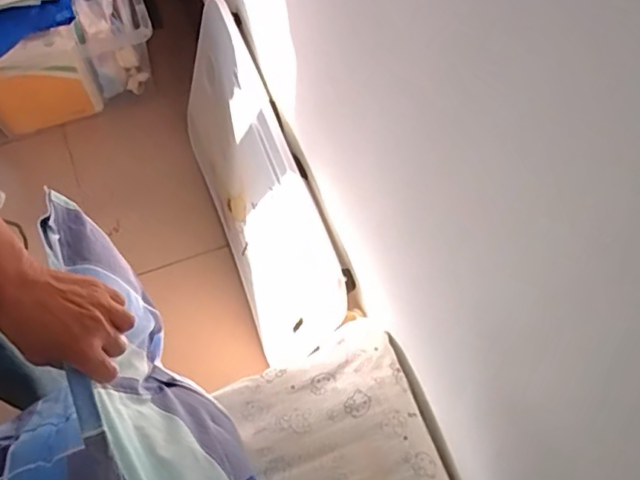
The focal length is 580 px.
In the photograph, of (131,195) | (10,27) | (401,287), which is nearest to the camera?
(401,287)

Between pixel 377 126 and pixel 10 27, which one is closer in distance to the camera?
pixel 377 126

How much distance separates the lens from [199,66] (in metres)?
1.048

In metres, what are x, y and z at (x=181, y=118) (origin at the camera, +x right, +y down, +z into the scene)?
(-0.300, -0.264, 1.222)

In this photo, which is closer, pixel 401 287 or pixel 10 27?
pixel 401 287

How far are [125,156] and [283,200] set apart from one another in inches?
20.20

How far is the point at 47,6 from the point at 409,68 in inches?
27.21

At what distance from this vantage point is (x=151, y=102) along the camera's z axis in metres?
1.235

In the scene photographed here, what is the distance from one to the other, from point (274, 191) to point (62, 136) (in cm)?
60.0

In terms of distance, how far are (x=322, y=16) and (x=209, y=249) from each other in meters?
0.629

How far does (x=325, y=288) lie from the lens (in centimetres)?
79.2

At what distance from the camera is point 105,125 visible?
3.976 ft

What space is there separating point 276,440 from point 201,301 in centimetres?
56.8

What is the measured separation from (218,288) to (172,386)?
1.793 feet

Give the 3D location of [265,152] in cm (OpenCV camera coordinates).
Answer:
(-8.2, -13.2, 86.4)

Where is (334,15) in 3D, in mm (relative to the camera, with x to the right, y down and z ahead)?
(15, -231, 595)

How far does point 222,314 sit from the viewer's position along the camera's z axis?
3.612 feet

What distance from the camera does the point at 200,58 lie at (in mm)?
1030

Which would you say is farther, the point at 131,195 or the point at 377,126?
the point at 131,195

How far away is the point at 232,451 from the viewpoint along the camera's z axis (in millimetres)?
522

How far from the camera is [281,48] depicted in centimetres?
84.6

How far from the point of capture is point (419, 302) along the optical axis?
2.264ft

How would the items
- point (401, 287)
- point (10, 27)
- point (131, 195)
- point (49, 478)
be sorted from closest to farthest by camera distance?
point (49, 478), point (401, 287), point (10, 27), point (131, 195)
